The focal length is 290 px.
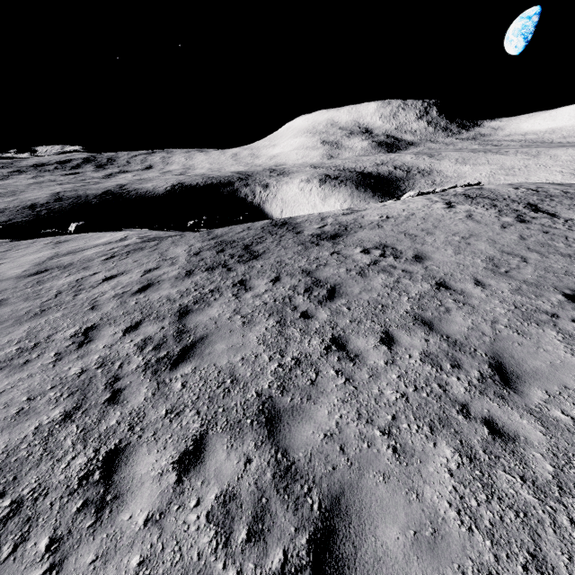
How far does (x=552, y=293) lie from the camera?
7.33 m

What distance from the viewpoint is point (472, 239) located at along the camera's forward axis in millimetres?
11734

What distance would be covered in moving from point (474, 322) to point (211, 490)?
6010 mm

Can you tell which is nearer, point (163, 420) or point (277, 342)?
point (163, 420)

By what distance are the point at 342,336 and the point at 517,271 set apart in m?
6.44

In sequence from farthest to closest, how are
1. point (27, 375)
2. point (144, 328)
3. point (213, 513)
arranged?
point (144, 328) → point (27, 375) → point (213, 513)

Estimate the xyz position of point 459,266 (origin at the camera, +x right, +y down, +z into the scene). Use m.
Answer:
(5.53, -0.68, 9.24)

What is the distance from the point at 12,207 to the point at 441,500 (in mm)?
104087

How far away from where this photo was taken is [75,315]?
756 cm

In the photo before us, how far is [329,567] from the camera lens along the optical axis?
2689 mm

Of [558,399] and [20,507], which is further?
[558,399]

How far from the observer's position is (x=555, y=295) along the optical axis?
7.23 meters

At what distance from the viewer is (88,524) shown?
3.12 metres

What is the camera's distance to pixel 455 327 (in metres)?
6.18

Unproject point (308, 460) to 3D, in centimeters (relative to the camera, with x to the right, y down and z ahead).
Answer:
(27, 221, 367)

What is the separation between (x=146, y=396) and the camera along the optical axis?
15.8 feet

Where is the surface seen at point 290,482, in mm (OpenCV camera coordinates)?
(38, 2322, 3432)

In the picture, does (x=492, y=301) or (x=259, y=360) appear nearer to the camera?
(x=259, y=360)

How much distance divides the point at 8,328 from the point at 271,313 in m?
6.50

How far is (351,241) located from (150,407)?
33.0ft

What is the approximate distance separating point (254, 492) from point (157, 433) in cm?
170

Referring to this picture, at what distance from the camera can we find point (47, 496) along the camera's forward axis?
3.42 m

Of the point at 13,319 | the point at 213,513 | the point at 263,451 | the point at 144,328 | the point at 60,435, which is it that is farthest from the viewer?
the point at 13,319
